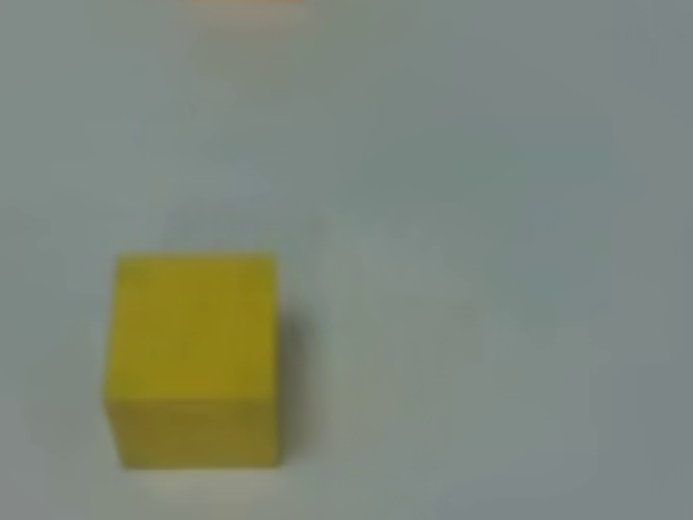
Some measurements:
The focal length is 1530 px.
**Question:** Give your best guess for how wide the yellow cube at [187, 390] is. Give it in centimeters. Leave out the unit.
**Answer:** 3.8

